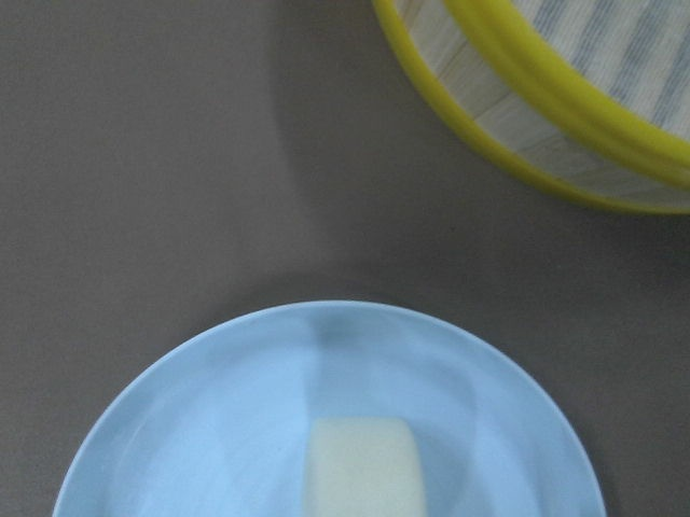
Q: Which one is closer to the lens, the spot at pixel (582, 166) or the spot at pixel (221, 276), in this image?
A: the spot at pixel (582, 166)
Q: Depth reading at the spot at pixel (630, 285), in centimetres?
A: 19.2 cm
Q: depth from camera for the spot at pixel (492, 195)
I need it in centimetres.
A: 18.7 cm
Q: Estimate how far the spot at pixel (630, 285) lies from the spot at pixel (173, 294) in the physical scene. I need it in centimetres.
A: 17.1 cm
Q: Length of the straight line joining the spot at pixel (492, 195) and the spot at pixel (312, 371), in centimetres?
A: 9.3 cm
